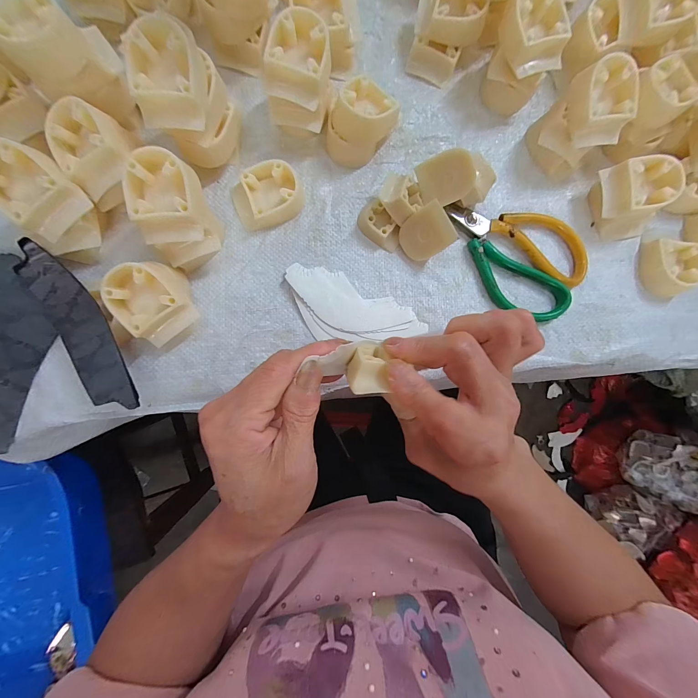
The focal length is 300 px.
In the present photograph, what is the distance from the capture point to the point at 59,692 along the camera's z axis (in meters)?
0.182

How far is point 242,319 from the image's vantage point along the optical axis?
0.896 feet

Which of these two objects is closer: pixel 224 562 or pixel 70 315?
pixel 224 562

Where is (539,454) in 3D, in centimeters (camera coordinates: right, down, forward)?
(64.1, 35.7, 102.4)

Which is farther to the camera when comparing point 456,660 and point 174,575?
point 174,575

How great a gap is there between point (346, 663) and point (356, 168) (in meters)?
0.368

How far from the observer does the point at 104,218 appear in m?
0.264

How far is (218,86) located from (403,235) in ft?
0.616

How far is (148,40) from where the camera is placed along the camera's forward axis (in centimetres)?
21.2

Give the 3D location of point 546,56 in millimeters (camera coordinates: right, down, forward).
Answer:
(174, -258, 268)

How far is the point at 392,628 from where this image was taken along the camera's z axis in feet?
0.617

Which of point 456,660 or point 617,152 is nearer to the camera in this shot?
point 456,660

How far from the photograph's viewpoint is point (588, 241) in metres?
0.304

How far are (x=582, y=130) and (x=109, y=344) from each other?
1.409 ft

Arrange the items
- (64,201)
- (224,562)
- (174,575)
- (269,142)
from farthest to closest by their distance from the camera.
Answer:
(269,142) → (64,201) → (174,575) → (224,562)

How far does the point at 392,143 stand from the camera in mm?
296

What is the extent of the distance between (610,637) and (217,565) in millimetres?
259

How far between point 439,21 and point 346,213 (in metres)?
0.188

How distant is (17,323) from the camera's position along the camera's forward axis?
25.0cm

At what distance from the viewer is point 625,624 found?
20.3 centimetres

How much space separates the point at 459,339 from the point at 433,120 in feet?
0.883

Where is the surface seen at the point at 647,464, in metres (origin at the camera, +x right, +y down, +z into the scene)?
(0.835, 0.322, 0.850)

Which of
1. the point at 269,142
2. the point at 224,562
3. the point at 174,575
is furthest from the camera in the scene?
the point at 269,142
